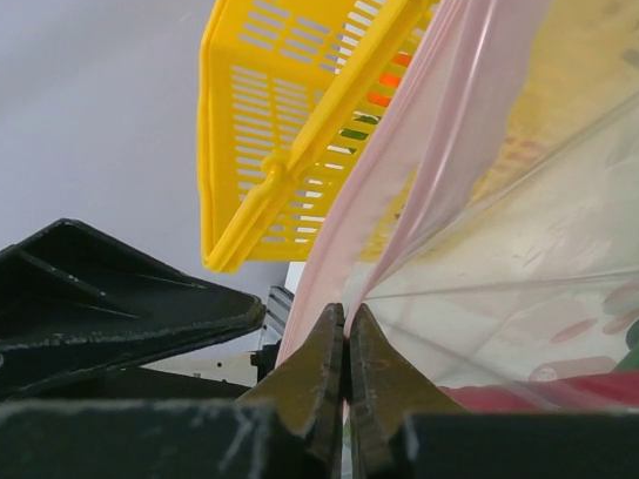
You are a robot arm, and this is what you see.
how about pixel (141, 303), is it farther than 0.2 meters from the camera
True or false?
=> False.
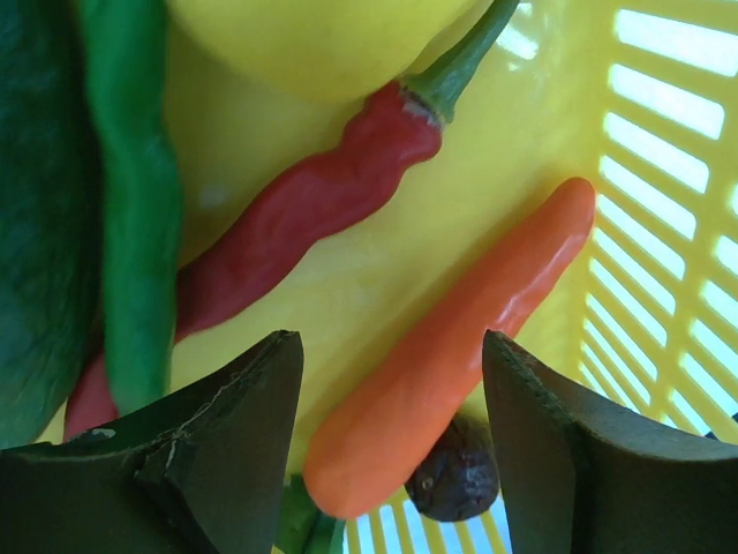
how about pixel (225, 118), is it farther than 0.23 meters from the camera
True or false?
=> False.
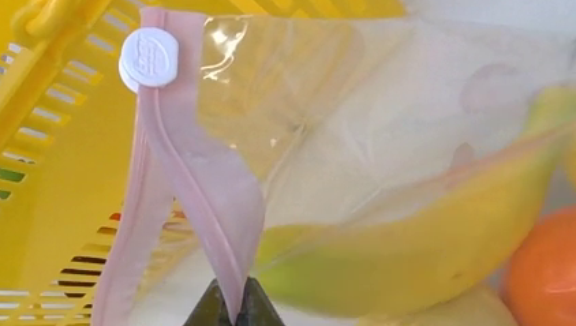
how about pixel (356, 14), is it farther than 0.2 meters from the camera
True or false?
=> True.
